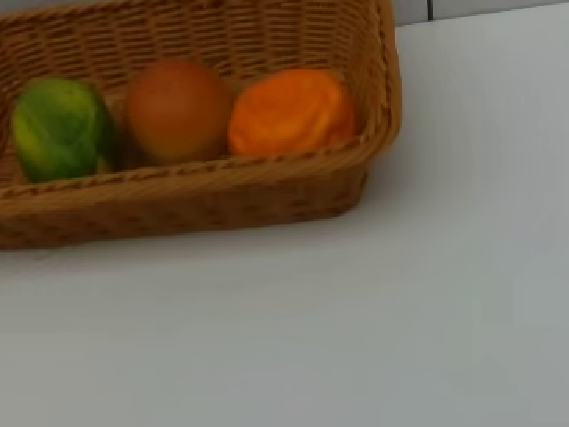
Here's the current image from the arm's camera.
Distance (the fruit near (297, 110), the tan basket near (318, 16)):
135 mm
the fruit near (297, 110) grasp width:
70 mm
camera-to-fruit near (297, 110) distance:
516 mm
the tan basket distance to camera:
622 mm
